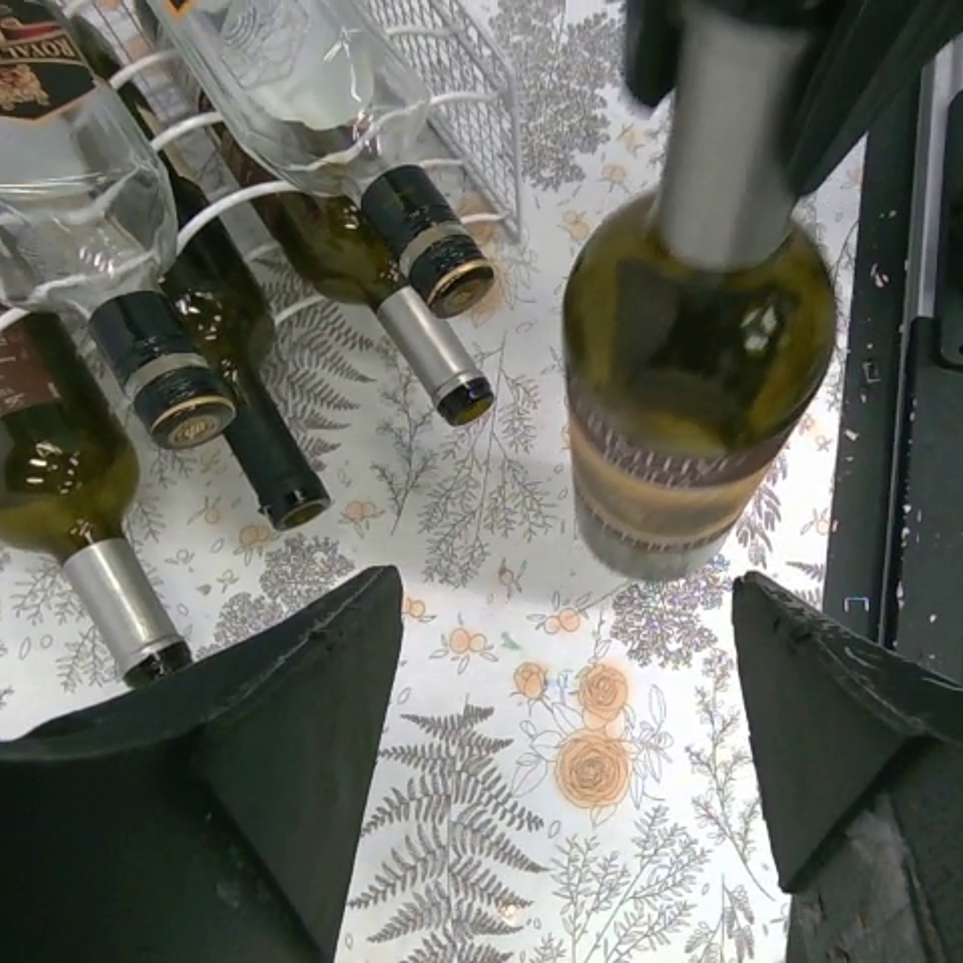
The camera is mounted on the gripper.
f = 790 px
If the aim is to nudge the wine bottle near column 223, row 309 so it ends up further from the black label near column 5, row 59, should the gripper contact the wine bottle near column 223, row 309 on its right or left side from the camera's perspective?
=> left
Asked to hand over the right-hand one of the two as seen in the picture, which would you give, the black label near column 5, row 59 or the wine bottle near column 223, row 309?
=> the wine bottle
